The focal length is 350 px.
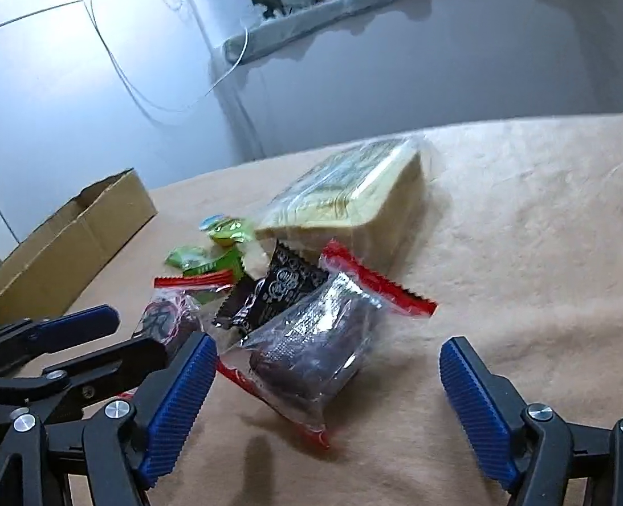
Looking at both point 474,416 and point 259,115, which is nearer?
point 474,416

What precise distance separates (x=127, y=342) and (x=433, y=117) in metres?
0.737

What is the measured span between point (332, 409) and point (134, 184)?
0.360m

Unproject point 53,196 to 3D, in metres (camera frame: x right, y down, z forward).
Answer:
(-0.392, -0.083, 0.421)

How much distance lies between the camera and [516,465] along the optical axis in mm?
56

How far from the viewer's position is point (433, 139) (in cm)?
30.3

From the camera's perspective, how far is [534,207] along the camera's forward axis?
181 millimetres

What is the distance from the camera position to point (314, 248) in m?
0.191

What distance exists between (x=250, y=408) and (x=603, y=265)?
0.179m

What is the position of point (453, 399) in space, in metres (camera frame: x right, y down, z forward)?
(0.044, 0.046, 0.097)

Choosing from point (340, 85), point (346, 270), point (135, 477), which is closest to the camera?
point (135, 477)

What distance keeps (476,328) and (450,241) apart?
0.065m

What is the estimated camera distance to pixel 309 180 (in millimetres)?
234

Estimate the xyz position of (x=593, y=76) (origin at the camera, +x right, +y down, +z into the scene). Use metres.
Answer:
(0.595, -0.375, 0.493)

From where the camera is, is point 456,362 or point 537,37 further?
point 537,37

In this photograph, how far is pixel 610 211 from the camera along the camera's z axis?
14.9 cm

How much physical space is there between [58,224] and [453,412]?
53.2cm

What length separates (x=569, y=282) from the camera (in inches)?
5.10

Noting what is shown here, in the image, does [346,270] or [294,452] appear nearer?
[294,452]

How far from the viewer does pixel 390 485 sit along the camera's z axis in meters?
0.094

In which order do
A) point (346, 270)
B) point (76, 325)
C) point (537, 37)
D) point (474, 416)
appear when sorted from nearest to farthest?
1. point (474, 416)
2. point (346, 270)
3. point (76, 325)
4. point (537, 37)

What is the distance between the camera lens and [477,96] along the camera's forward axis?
2.056ft

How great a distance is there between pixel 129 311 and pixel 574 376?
10.88 inches
